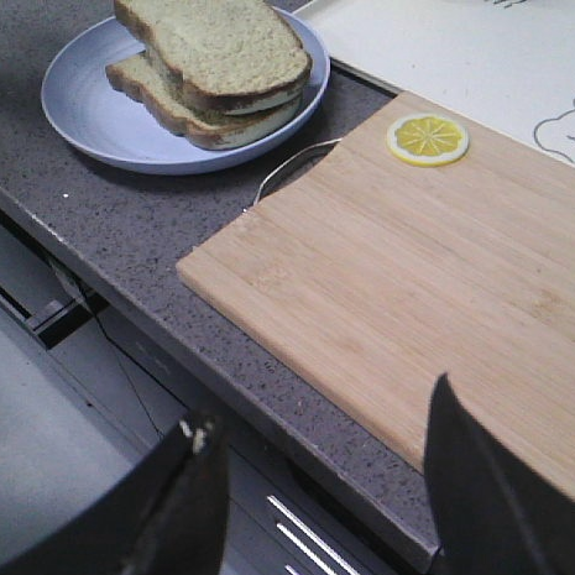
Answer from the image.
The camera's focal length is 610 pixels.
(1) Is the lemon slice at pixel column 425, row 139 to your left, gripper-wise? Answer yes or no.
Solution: no
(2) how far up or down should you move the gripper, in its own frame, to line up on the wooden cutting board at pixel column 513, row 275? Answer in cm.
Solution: 5 centimeters down
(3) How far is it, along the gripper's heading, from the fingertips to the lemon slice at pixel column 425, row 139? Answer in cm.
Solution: about 35 centimeters
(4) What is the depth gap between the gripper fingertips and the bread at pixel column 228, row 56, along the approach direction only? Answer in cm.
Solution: about 38 centimeters
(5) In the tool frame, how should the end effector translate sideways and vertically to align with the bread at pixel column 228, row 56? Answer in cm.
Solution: 7 centimeters left; 7 centimeters up
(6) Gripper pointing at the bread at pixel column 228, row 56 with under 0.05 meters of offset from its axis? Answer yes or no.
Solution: no
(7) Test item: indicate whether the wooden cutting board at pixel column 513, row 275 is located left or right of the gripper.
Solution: right
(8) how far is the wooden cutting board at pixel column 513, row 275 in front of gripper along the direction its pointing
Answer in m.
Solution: about 0.24 meters
